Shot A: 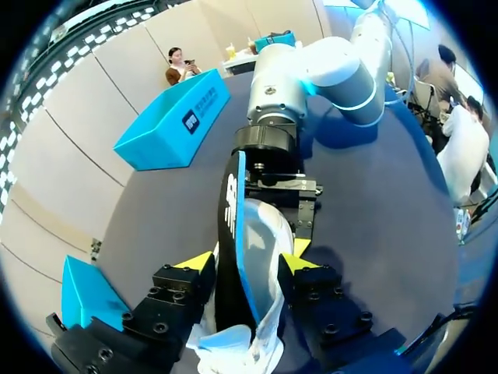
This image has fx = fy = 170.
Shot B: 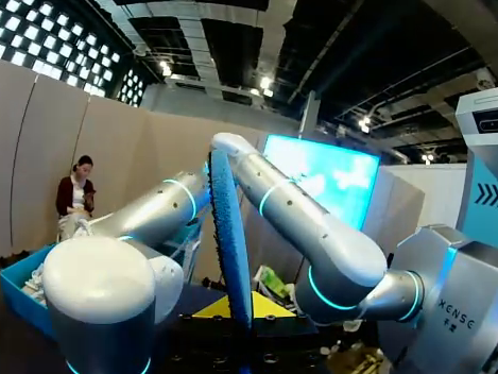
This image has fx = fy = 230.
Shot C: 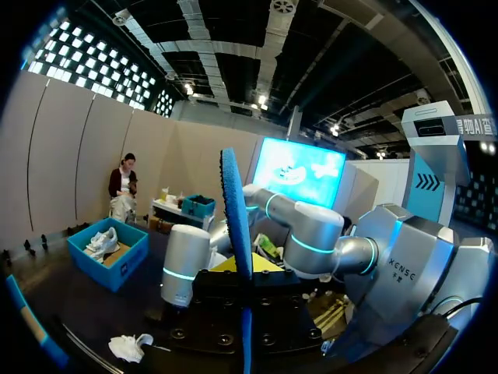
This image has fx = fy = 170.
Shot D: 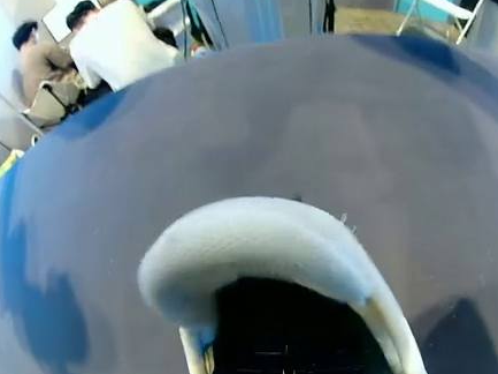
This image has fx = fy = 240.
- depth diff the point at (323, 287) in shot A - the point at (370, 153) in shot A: -19.1 cm
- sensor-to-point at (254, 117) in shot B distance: 690.1 cm
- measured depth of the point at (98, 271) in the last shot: 18.1 cm
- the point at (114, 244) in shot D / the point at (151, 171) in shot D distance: 7.2 cm
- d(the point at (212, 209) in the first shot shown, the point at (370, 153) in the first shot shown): 33.8 cm
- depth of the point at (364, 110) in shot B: 574.6 cm
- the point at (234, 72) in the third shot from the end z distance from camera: 585.1 cm
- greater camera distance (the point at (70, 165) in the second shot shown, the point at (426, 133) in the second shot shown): the point at (426, 133) in the second shot shown
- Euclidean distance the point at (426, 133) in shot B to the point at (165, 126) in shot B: 663.2 cm
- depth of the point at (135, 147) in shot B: 259.9 cm
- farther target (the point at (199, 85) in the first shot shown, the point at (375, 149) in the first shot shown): the point at (199, 85) in the first shot shown
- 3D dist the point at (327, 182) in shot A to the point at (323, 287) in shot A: 23.0 cm
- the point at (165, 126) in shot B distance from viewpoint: 252.2 cm
